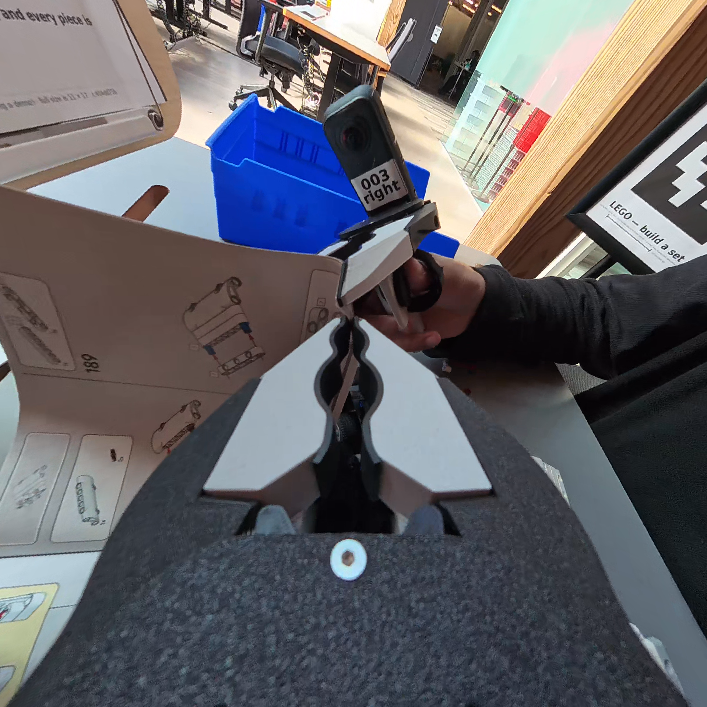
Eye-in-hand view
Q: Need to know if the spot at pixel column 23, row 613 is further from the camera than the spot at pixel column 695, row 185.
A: no
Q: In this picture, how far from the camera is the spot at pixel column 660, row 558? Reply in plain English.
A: Somewhere near 300 millimetres.
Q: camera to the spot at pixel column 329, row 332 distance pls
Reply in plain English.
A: 122 millimetres or so.
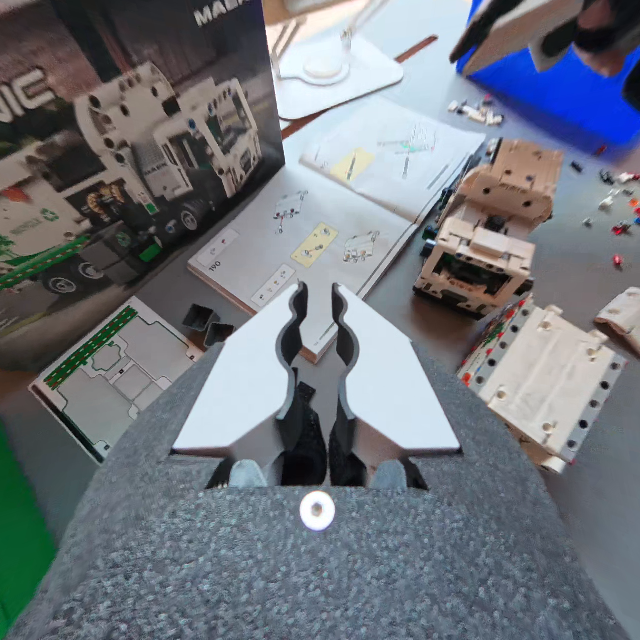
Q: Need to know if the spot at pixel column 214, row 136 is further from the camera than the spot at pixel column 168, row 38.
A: yes
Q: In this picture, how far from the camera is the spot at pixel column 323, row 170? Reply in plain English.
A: Somewhere near 342 millimetres.
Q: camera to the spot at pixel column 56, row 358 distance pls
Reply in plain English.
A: 267 millimetres or so.
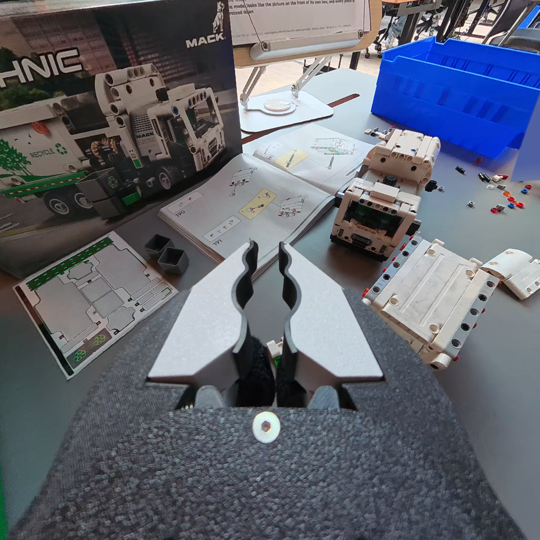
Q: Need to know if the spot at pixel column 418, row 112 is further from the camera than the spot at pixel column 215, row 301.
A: yes
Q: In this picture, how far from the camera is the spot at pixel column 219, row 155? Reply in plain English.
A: Somewhere near 366 millimetres.
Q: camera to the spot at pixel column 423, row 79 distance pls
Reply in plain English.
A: 413 millimetres or so.
